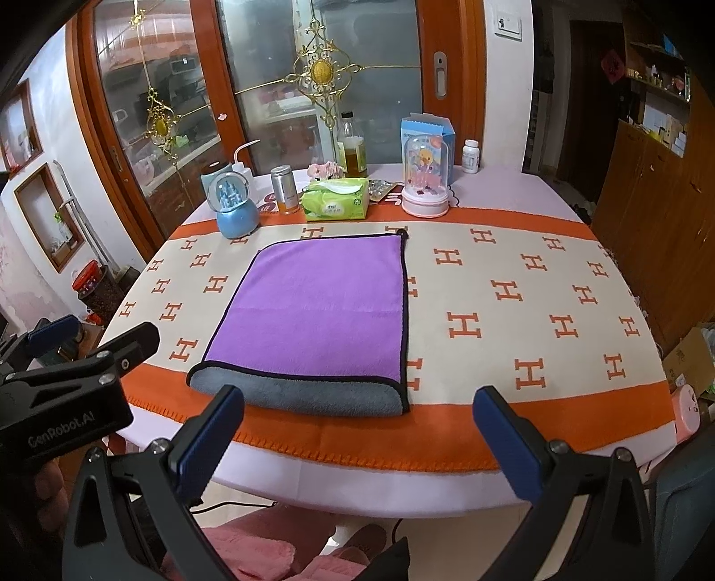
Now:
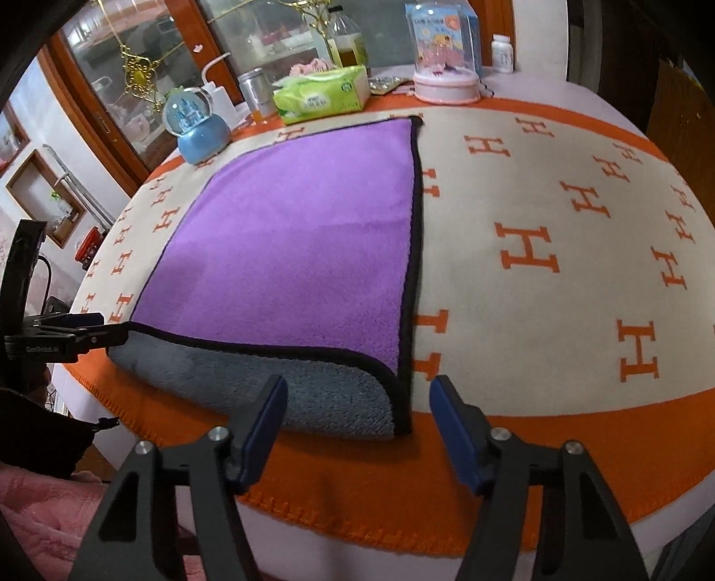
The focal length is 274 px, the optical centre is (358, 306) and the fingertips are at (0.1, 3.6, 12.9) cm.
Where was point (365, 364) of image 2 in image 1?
[388, 382]
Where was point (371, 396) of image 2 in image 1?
[391, 396]
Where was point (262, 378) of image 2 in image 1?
[332, 392]
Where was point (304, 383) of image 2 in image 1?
[357, 392]
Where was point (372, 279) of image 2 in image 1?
[385, 343]
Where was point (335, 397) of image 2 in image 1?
[374, 398]
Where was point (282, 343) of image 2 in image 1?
[341, 374]
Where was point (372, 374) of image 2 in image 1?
[392, 386]
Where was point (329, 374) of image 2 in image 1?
[370, 388]
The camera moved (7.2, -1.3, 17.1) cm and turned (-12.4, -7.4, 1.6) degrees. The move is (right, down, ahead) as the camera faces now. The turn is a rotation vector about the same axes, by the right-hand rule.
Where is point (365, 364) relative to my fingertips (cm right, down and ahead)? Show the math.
In image 1: (388, 382)
Lens distortion: small
Corrected for the turn = (388, 382) rotated by (12.4, 7.4, -1.6) degrees = (424, 320)
Disparity in x = 424 - 365 = 59 px
Pixels from centre = 424 - 358 = 66 px
Depth = (focal length × move right - pixels from centre × move ahead) / disparity = (274 × 7.2 - 66 × 17.1) / 59 = (1972.8 - 1128.6) / 59 = 844.2 / 59 = 14.3 cm
Right of the camera = (x - centre x) × depth / focal length = (365 - 358) × 14.3 / 274 = 0.4 cm
Down from the camera = (y - centre y) × depth / focal length = (364 - 306) × 14.3 / 274 = 3.0 cm
Offset = (right, down, depth) - fingertips = (0.4, 3.0, 14.3) - (0.1, 3.6, 12.9) = (0.3, -0.6, 1.4) cm
If I closed now, would that point be between the fingertips? maybe
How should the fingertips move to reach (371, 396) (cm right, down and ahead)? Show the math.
In image 1: (391, 396)
Lens distortion: small
Corrected for the turn = (391, 396) rotated by (12.4, 7.4, -1.6) degrees = (427, 334)
Disparity in y = 334 - 396 = -62 px
Pixels from centre = 334 - 306 = 28 px
Depth = (focal length × move down - pixels from centre × move ahead) / disparity = (274 × (-1.3) - 28 × 17.1) / (-62) = (-356.2 - 478.8) / (-62) = -835 / (-62) = 13.5 cm
Right of the camera ≈ 0.7 cm
Down from the camera ≈ 4.6 cm
Offset = (right, down, depth) - fingertips = (0.7, 4.6, 13.5) - (0.1, 3.6, 12.9) = (0.6, 1.0, 0.6) cm
If I closed now, would that point be between the fingertips? maybe
